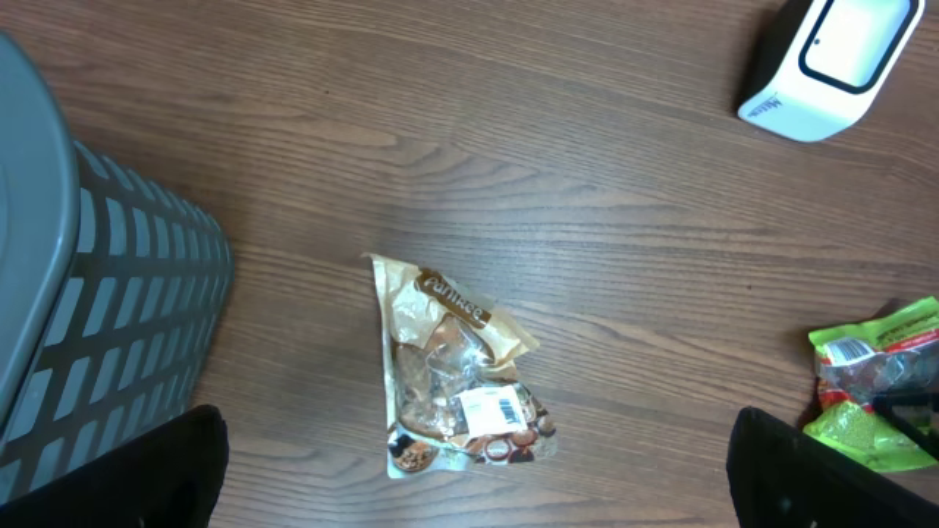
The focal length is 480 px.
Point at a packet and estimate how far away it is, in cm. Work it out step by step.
Position in the image: (467, 418)
Opposite edges: (456, 283), (472, 463)
Size in pixels = sqrt((472 - 456)**2 + (463 - 283)**2) = 181 px
Actual size ~ 15.5 cm
Distance from the camera = focal length * actual size / size in pixels = 480 * 15.5 / 181 = 41.1 cm
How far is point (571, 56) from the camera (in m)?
0.443
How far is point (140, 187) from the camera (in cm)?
24.8
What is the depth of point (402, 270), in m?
0.420
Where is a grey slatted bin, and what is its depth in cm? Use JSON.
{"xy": [115, 254], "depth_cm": 21.1}
